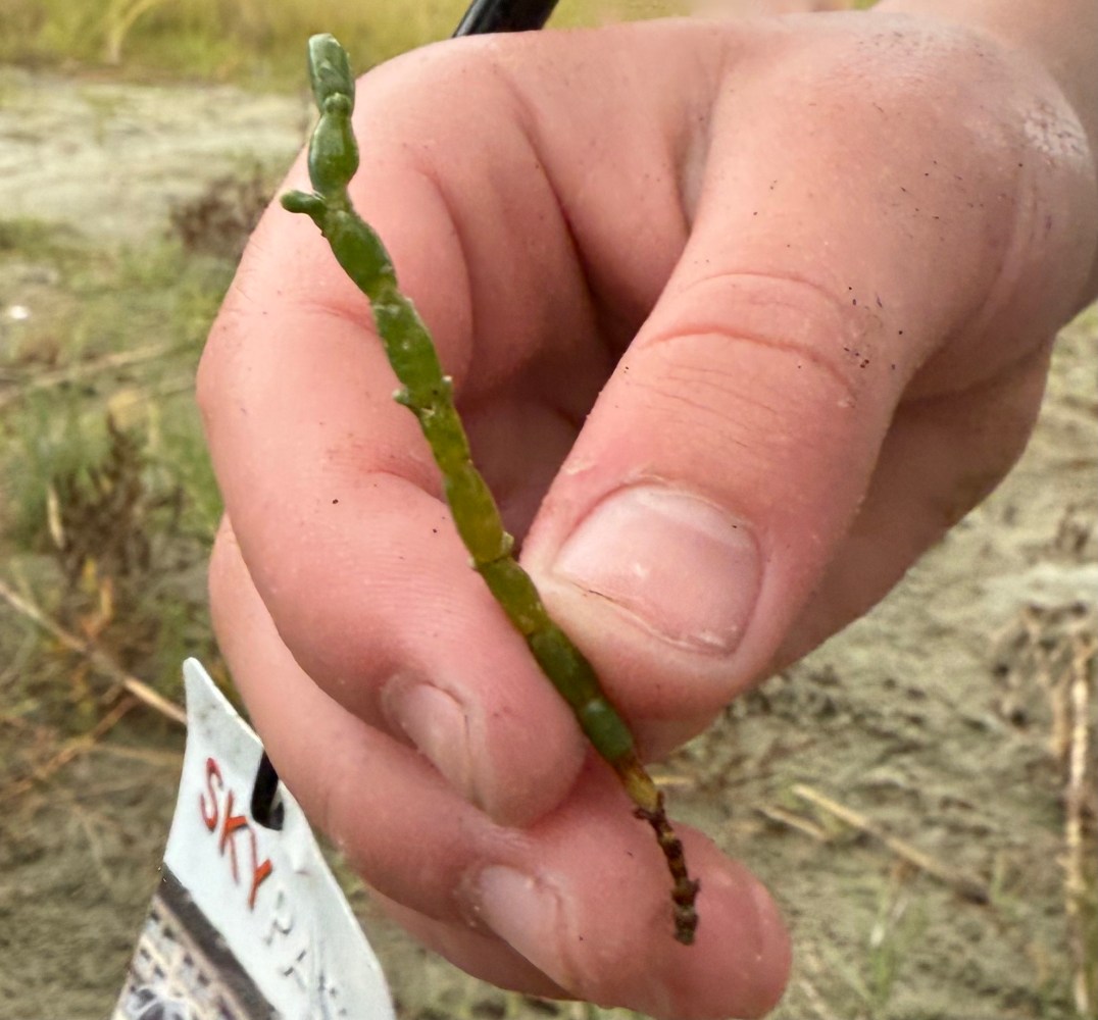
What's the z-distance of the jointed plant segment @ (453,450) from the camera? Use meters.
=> about 0.134 m
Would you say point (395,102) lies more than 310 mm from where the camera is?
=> no
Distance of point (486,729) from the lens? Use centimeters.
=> about 14.4 cm
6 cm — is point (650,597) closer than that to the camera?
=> no
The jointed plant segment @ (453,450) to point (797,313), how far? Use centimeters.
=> about 3.9 cm
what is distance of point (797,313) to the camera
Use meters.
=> about 0.156 m
